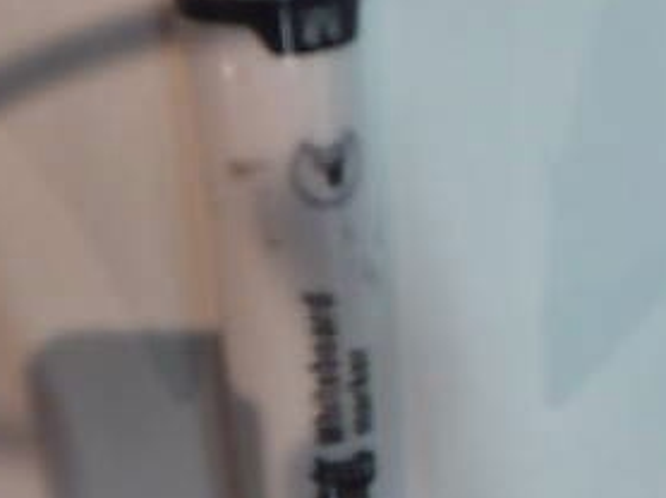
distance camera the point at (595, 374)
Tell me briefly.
It's about 113 mm away.
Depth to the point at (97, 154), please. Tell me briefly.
About 109 mm from the camera.
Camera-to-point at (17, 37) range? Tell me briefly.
105 mm from the camera.
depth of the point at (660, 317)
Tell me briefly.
Estimated at 110 mm.
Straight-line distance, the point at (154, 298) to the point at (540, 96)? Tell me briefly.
It's about 45 mm.
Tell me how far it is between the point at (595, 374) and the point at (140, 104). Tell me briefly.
Estimated: 54 mm.
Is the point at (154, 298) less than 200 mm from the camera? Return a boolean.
true
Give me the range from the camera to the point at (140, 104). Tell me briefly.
It's roughly 106 mm from the lens.
